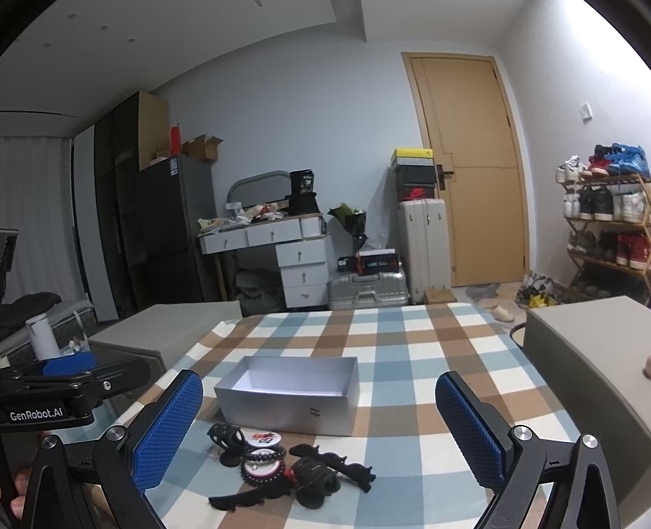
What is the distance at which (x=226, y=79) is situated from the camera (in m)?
2.16

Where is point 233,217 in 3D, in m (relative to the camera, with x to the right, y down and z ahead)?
(-0.783, -0.410, 2.270)

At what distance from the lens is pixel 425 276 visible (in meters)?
1.72

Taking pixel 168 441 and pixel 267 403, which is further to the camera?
pixel 267 403

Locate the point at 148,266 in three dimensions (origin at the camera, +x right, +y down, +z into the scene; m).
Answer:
(-1.586, -0.021, 2.138)

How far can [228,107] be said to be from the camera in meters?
2.22

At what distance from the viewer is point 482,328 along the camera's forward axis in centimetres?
51.7

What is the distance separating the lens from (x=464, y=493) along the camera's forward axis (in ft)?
0.56

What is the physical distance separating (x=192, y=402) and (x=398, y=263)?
1.56 m

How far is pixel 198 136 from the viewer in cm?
232.0

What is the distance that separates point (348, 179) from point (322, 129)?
0.49 metres

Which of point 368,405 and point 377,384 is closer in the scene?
point 368,405

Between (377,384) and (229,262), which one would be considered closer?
(377,384)

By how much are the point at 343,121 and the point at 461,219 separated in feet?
4.14

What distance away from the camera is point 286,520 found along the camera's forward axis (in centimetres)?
17.4

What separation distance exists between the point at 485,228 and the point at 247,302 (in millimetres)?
2067

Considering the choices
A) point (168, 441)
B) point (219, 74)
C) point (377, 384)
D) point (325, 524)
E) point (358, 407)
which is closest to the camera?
point (168, 441)

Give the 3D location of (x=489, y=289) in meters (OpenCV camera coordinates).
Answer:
(1.369, 0.179, 2.028)

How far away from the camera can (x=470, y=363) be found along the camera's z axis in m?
0.40

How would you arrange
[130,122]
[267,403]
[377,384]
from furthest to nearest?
[130,122] → [377,384] → [267,403]

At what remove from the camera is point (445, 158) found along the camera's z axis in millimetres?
2036

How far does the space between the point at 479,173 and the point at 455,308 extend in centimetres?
187.8

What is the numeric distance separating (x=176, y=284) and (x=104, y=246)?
1.14 m
